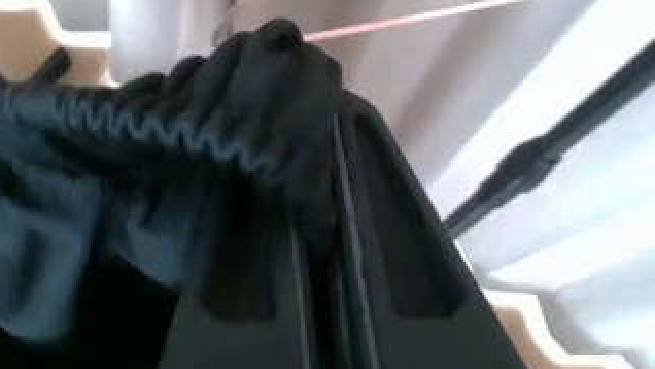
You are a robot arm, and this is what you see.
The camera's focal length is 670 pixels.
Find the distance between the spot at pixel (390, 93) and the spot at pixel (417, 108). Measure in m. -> About 0.05 m
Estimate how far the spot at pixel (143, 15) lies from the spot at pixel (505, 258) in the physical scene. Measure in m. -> About 0.79 m
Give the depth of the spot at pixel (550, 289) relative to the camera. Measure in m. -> About 1.27 m
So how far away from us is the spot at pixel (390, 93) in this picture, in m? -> About 1.05 m
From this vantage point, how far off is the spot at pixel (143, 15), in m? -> About 1.14 m
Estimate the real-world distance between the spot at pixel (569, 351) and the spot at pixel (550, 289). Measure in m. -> About 0.19 m
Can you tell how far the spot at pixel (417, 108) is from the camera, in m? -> About 1.05 m
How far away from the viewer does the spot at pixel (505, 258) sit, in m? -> About 1.27 m
